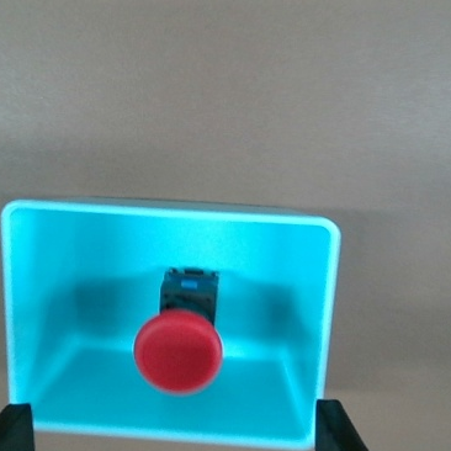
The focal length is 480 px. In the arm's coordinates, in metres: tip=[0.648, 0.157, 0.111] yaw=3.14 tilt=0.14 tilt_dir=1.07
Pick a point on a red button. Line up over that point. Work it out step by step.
Red button: pixel (176, 344)
Where the gripper would land: (189, 357)
Error right in the picture ~ -0.006 m
Error up in the picture ~ 0.006 m
Picture right, in the arm's axes = (cos(yaw), sin(yaw)) = (cos(3.14), sin(3.14)) = (-1.000, 0.002)
Picture up, in the arm's axes = (-sin(yaw), cos(yaw)) = (-0.002, -1.000)
Move = error right * picture right + error up * picture up = -0.006 * (-1.000, 0.002) + 0.006 * (-0.002, -1.000) = (0.006, -0.006) m
Goal = tip + move = (0.648, 0.157) + (0.006, -0.006) = (0.654, 0.151) m
Length of the move = sqrt(0.006**2 + (-0.006)**2) = 0.008 m
Lined up already (within 0.02 m)? 0.008 < 0.02, so yes
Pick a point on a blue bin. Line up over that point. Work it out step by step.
Blue bin: pixel (86, 263)
Where the gripper would land: (189, 357)
Error right in the picture ~ -0.069 m
Error up in the picture ~ 0.020 m
Picture right, in the arm's axes = (cos(yaw), sin(yaw)) = (cos(3.14), sin(3.14)) = (-1.000, 0.002)
Picture up, in the arm's axes = (-sin(yaw), cos(yaw)) = (-0.002, -1.000)
Move = error right * picture right + error up * picture up = -0.069 * (-1.000, 0.002) + 0.020 * (-0.002, -1.000) = (0.069, -0.020) m
Goal = tip + move = (0.648, 0.157) + (0.069, -0.020) = (0.717, 0.137) m
Length of the move = sqrt(0.069**2 + (-0.020)**2) = 0.072 m
Lined up already (within 0.02 m)? 0.072 >= 0.02, so no
